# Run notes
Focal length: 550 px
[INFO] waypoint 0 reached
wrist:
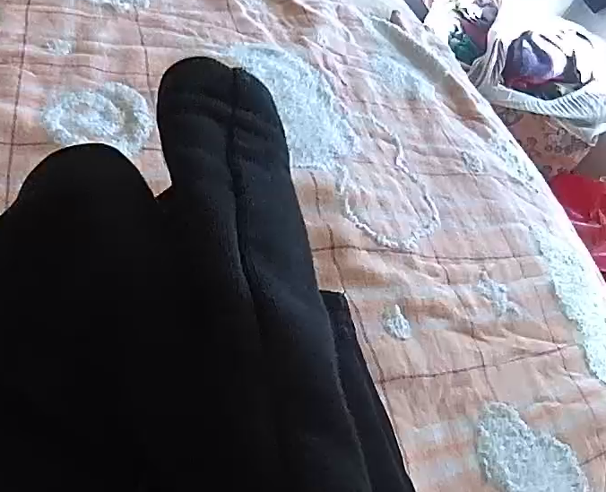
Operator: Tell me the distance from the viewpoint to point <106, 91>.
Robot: ~300 mm
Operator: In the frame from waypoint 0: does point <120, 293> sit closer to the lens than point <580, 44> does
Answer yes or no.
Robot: Yes
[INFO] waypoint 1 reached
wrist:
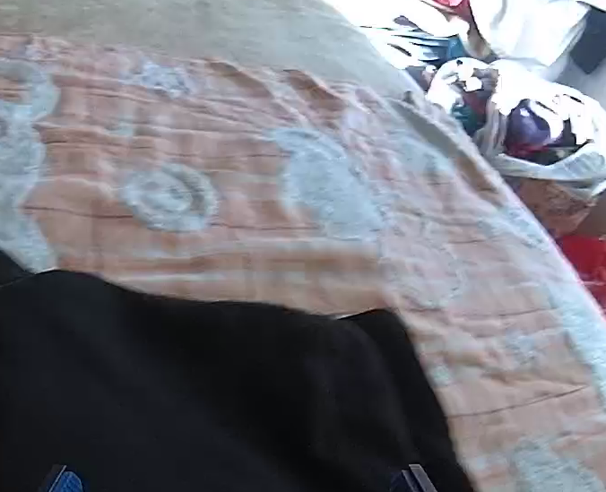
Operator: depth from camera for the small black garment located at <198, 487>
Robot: ~152 mm
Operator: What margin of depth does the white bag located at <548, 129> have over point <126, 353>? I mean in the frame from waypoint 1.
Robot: ~1166 mm
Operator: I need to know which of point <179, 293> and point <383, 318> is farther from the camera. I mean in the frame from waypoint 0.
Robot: Point <383, 318>
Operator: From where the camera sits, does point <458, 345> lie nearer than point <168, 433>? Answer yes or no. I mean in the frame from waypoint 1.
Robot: No
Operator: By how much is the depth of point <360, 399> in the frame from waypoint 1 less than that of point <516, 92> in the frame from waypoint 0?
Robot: 1050 mm
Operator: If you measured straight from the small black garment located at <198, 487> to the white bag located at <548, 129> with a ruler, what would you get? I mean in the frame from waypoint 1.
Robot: ~1430 mm
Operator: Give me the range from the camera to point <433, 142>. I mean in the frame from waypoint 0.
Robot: ~424 mm
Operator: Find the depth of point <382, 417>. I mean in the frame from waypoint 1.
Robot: ~209 mm
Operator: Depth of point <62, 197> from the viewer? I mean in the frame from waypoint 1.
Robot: ~290 mm
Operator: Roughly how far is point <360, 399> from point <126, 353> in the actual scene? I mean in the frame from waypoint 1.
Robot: ~92 mm
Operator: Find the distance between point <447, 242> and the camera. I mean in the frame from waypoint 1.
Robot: ~434 mm
